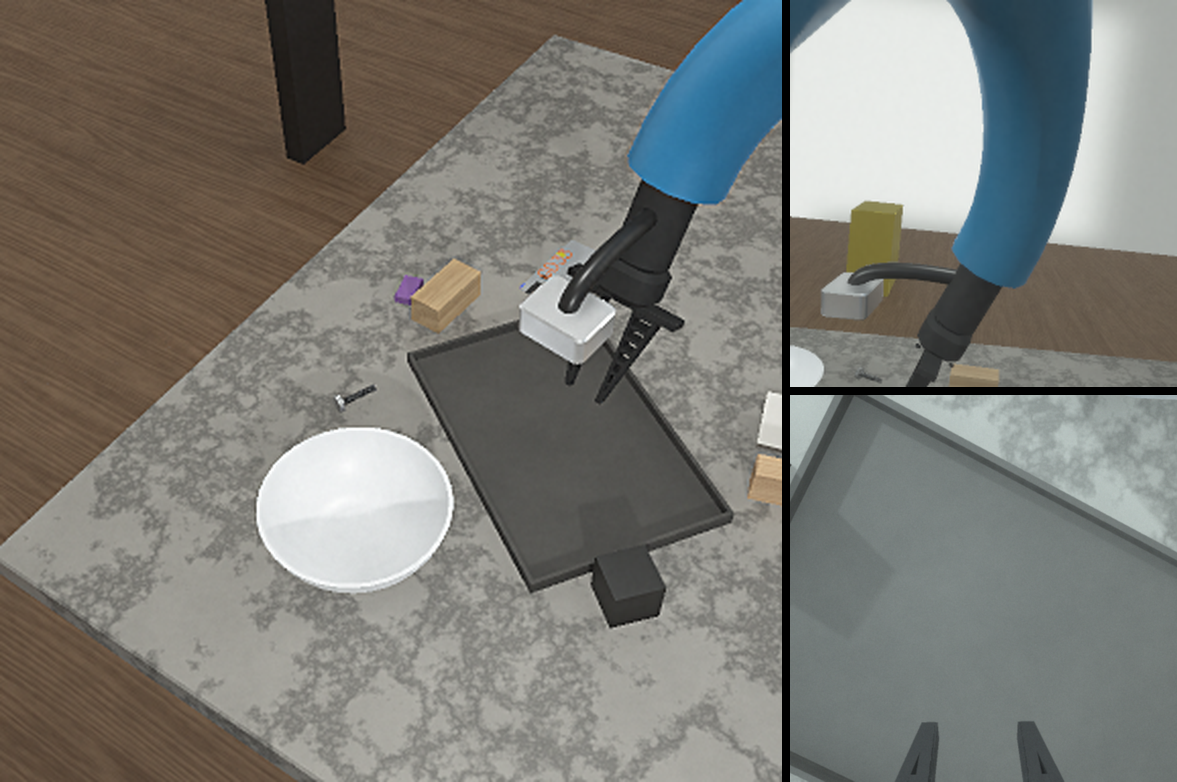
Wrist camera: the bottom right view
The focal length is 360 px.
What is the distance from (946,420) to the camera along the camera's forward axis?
163 millimetres

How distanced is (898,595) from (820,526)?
0.046m

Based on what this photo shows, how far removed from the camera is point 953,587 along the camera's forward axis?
6.43 inches

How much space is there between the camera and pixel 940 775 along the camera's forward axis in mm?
166

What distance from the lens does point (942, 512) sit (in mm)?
161

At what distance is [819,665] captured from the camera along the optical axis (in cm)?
16.0

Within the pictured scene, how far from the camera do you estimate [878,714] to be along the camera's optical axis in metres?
0.163

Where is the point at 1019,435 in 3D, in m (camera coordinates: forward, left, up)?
(0.166, -0.016, 0.071)

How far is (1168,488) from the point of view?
6.78 inches

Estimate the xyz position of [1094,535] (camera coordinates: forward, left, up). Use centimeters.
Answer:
(16.7, -5.1, 2.4)

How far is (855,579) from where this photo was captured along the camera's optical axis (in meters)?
0.160

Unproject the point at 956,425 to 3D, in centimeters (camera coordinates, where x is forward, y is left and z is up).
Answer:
(16.3, 1.3, 7.5)

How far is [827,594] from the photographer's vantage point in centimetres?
15.9

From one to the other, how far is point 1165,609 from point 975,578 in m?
0.090
